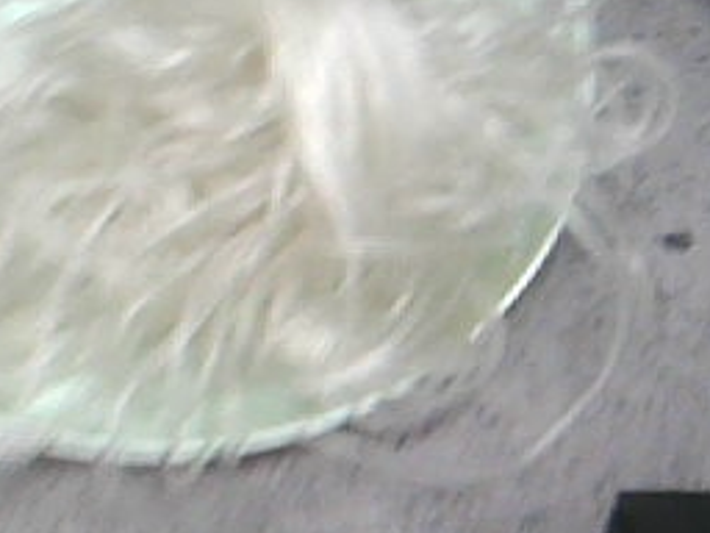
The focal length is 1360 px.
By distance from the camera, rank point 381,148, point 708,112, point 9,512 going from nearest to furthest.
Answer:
1. point 381,148
2. point 9,512
3. point 708,112

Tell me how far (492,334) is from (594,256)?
0.102ft

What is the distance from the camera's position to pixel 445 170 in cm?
24.9

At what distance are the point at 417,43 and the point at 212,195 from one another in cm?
4.6

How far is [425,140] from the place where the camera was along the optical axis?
0.246m

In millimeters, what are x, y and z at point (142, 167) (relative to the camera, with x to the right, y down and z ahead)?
(-39, -18, 247)

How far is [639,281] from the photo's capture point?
303mm

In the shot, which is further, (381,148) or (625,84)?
(625,84)

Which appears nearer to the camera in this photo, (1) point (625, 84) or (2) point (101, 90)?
(2) point (101, 90)

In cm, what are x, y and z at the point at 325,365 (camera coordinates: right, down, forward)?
(-0.6, 1.9, 26.6)

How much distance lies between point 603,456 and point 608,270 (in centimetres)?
4.5

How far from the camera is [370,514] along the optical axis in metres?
0.273

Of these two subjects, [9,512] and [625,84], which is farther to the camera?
[625,84]

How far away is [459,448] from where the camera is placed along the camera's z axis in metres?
0.281

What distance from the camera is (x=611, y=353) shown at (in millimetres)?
294

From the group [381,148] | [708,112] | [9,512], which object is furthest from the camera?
[708,112]

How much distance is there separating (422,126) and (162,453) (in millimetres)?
79

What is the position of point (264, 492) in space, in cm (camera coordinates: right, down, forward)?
(-1.8, 4.6, 27.5)

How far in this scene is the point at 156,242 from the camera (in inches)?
9.82

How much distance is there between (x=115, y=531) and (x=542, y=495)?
86 millimetres

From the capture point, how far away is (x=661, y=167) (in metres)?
0.319

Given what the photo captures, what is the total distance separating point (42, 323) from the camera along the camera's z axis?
26.3 centimetres

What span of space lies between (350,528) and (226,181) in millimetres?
76
